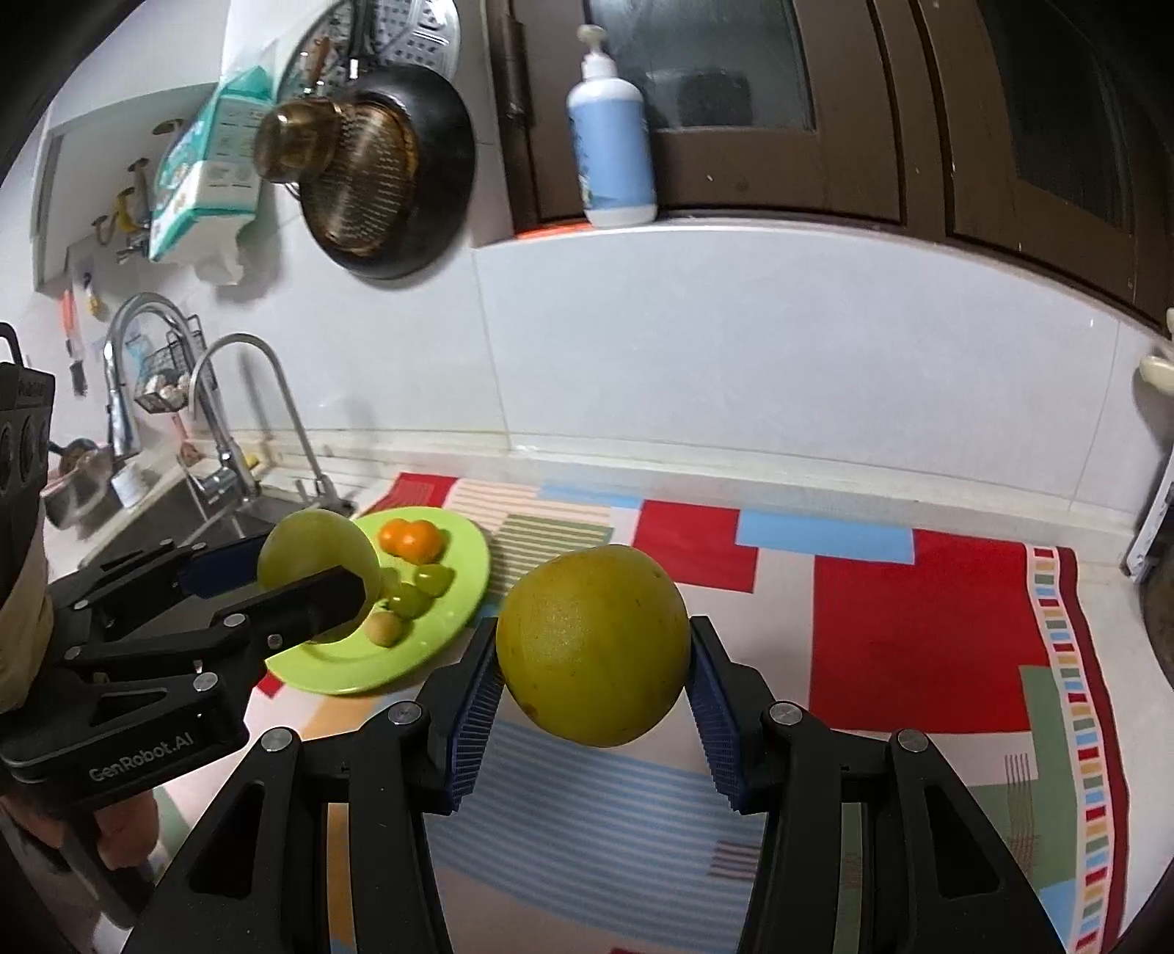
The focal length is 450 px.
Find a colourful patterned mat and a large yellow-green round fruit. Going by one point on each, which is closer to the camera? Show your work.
Colourful patterned mat: at (918, 632), depth ≈ 25.0 cm
Large yellow-green round fruit: at (593, 646), depth ≈ 8.8 cm
Comparison: 8.8 < 25.0
Answer: large yellow-green round fruit
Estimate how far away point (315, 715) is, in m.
0.25
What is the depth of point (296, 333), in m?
0.47
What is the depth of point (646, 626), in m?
0.09
